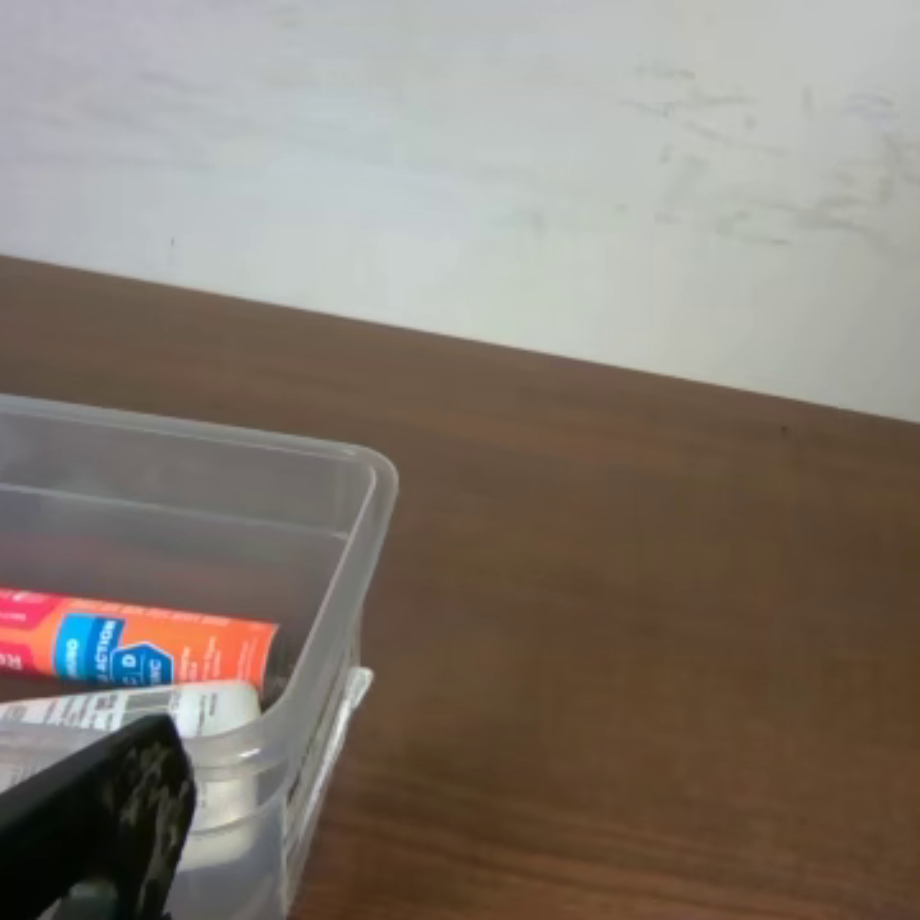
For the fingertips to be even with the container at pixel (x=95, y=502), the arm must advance 180 mm.
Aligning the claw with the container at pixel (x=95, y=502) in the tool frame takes 171 mm to the left and 62 mm down.
